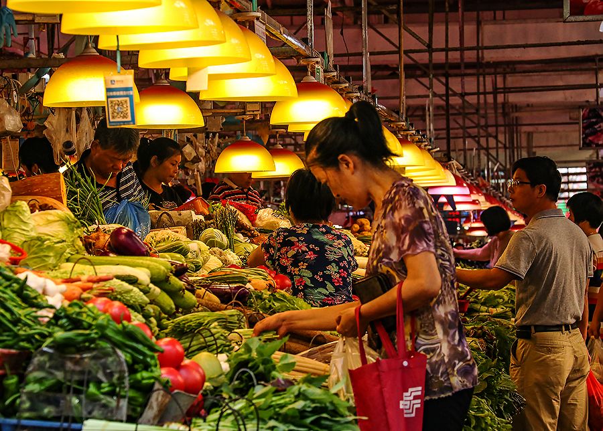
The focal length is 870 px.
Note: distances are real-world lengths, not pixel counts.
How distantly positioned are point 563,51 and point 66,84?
12.6m

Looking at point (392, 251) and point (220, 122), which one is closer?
point (392, 251)

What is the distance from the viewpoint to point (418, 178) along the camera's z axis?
845 cm

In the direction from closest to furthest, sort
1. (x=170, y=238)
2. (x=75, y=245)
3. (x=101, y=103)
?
1. (x=75, y=245)
2. (x=101, y=103)
3. (x=170, y=238)

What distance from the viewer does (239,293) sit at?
159 inches

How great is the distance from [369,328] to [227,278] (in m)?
1.09

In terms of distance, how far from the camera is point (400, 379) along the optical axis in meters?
2.96

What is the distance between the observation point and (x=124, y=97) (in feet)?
10.8

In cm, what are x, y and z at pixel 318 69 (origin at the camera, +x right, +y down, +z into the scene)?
(11, -90, 534)

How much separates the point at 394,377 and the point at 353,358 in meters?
0.26

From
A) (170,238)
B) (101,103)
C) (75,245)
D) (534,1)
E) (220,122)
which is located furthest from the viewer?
(534,1)

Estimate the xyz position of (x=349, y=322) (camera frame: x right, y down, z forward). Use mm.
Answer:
(174, 389, 3150)

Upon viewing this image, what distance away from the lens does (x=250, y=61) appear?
3758mm

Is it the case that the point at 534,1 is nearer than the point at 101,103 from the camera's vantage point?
No

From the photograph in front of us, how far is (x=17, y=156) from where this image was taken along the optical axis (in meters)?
8.70

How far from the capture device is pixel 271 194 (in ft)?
66.0

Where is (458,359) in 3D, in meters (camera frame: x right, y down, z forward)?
(0.56, 0.52, 3.11)

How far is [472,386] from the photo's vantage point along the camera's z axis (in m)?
3.15

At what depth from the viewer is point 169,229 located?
577 centimetres

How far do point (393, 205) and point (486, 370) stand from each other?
2329 mm

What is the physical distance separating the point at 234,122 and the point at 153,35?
7.11 m

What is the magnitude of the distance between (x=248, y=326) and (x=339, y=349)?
77cm

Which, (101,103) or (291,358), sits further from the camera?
(101,103)
